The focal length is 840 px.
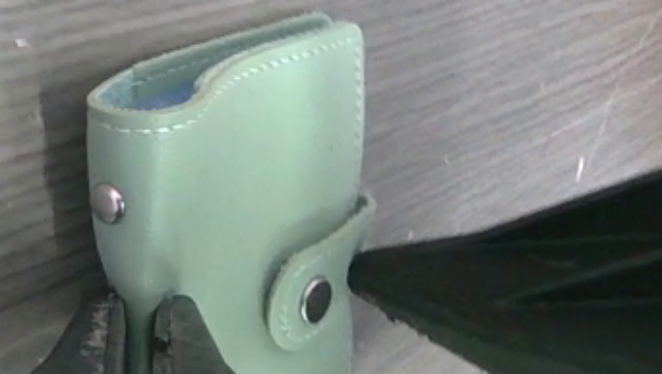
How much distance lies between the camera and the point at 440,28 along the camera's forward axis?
224mm

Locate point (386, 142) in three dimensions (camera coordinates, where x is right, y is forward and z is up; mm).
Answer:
(12, 215, 11)

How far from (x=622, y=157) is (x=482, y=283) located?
0.193 metres

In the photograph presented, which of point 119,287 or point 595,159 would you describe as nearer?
point 119,287

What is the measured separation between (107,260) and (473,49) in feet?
0.452

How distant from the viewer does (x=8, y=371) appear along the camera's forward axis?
134mm

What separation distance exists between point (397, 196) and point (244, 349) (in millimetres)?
76

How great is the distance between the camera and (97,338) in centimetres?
11.5

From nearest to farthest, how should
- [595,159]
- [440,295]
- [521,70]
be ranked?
[440,295], [521,70], [595,159]

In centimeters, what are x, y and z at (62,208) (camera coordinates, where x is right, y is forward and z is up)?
(-4.5, 13.7, -0.4)

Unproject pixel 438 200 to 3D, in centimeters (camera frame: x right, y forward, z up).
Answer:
(2.8, 24.4, -0.4)

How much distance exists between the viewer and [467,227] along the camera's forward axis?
0.262 metres

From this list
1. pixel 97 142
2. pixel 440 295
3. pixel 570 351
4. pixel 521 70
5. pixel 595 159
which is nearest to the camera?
pixel 97 142

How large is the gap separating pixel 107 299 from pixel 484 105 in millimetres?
148

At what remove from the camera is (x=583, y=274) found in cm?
17.2

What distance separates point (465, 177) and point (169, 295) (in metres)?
0.133

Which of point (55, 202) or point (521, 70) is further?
point (521, 70)

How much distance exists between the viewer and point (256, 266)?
0.527ft

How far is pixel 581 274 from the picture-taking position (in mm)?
172

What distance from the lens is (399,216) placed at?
0.229 meters

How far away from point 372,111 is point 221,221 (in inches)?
2.80

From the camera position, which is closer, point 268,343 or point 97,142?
point 97,142

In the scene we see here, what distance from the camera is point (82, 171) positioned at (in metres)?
0.139
